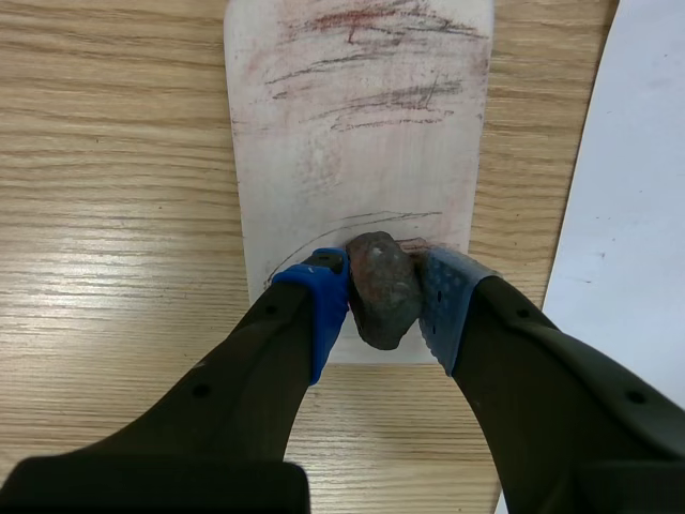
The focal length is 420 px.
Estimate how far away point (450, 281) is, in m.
0.107
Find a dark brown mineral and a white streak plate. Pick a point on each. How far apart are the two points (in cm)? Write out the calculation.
Dark brown mineral: at (383, 288), depth ≈ 11.2 cm
White streak plate: at (321, 161), depth ≈ 9.9 cm
Offset in the image plane ≈ 3.5 cm
Depth offset = 11.2 - 9.9 = 1.3 cm
Total distance = √(offset in the image plane² + depth offset²) = √(3.5² + 1.3²) = 3.7 cm
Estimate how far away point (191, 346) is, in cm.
14.2
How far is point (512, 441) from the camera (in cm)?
9.3
